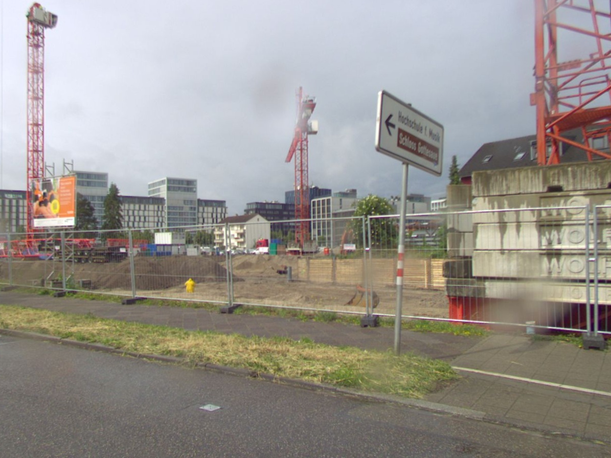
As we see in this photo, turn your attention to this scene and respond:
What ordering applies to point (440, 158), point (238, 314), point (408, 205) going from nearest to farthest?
point (408, 205)
point (440, 158)
point (238, 314)

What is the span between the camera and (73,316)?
10497 millimetres

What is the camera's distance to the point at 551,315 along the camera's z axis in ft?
37.7

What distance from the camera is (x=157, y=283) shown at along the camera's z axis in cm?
4614

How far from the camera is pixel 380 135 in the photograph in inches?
237

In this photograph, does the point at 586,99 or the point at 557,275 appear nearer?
the point at 557,275

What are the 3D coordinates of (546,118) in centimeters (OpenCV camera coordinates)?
(509, -230, 1171)

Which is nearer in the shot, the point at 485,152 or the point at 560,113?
the point at 560,113

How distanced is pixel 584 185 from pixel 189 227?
8054 mm

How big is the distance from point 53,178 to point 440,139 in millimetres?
17779

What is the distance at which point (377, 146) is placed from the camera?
237 inches

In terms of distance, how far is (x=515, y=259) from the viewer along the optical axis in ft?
33.8

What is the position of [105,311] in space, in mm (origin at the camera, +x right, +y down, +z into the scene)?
(-4774, 1904, 11650)

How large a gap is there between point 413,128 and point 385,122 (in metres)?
0.70

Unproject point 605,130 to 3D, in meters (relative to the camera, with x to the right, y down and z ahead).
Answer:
(6.70, -2.16, 12.55)

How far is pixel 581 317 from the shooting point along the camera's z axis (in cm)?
1169

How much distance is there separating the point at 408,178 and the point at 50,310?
368 inches

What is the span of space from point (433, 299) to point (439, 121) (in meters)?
27.5

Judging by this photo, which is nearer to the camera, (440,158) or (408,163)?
(408,163)

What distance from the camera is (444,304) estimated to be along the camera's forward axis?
104 feet

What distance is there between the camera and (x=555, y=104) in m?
13.2

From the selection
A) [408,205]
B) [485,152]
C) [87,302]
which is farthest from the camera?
[485,152]

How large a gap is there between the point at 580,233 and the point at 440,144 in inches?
160
